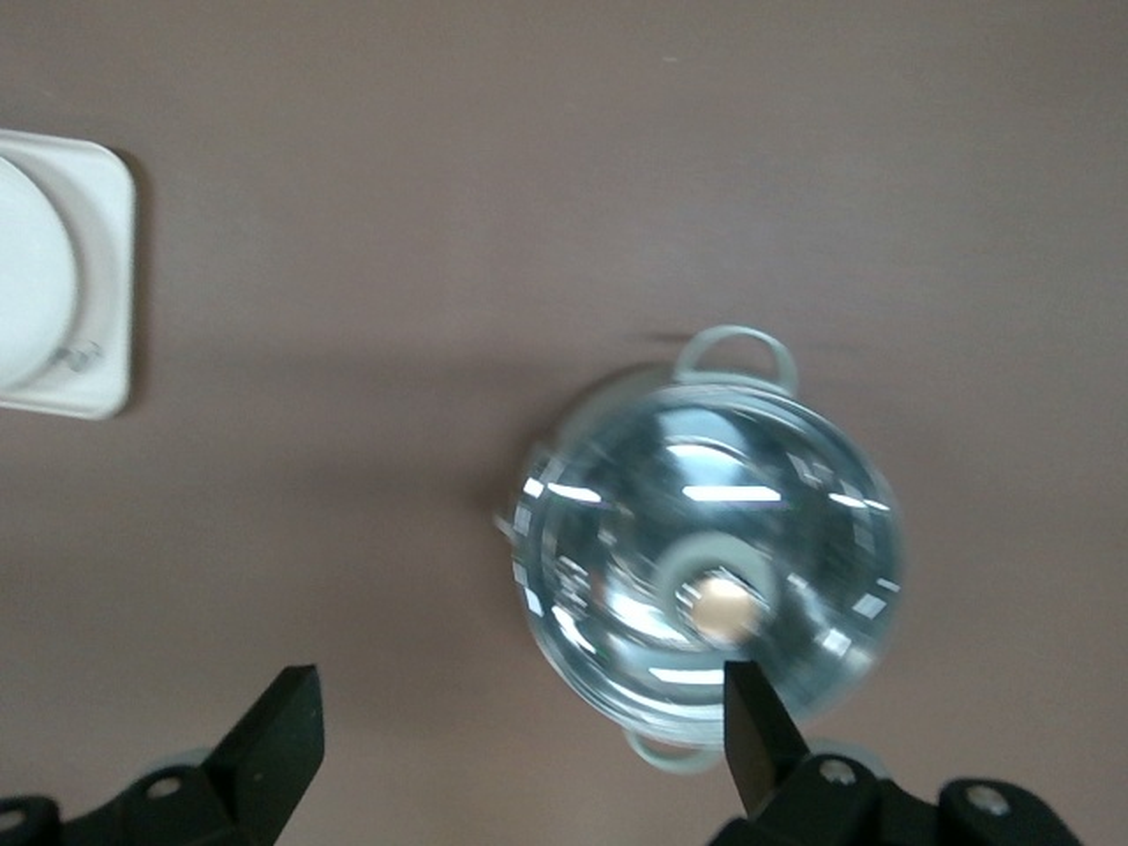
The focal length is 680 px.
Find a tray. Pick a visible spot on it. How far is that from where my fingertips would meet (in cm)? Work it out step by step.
Where the fingertips would meet: at (523, 674), depth ≈ 16.4 cm
Tray: at (110, 282), depth ≈ 55.5 cm
Forward = object depth - fingertip depth = 55.5 - 16.4 = 39.1 cm
Right of the fingertips ≈ -36.6 cm
Down from the fingertips ≈ -17.7 cm
Distance = √(forward² + right² + down²) = √(39.1² + (-36.6)² + (-17.7)²) = 56.4 cm
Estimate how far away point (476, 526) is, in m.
0.576
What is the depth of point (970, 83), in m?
0.499
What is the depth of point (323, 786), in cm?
62.6
